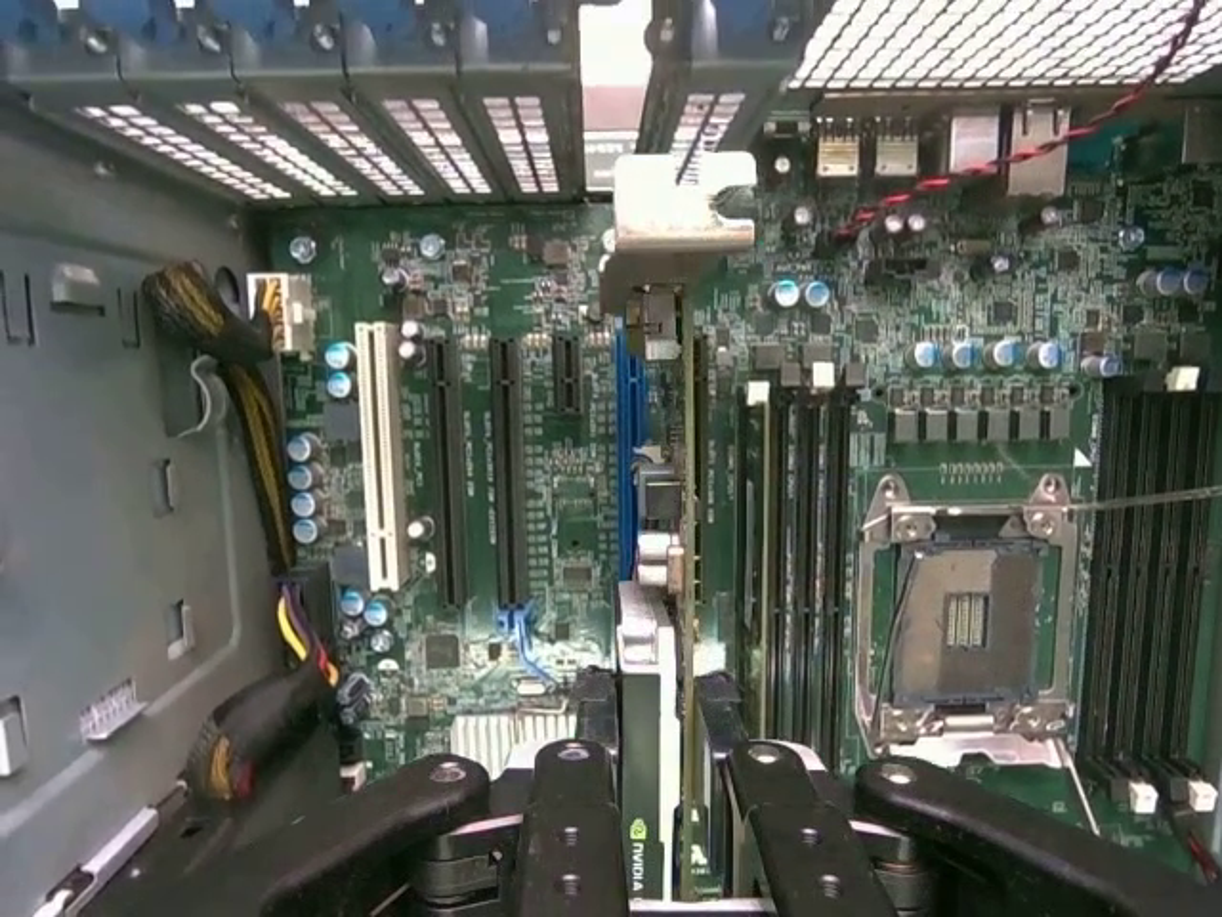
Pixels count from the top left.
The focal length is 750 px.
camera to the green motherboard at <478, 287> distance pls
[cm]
Approx. 24.6 centimeters.

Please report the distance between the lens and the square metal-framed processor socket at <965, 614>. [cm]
Approx. 26.2 centimeters.

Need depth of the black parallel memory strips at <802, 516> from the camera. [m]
Approx. 0.254 meters.

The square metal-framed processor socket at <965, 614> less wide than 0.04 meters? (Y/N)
N.

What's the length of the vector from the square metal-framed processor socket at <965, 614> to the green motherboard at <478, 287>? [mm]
Approx. 201 millimeters.

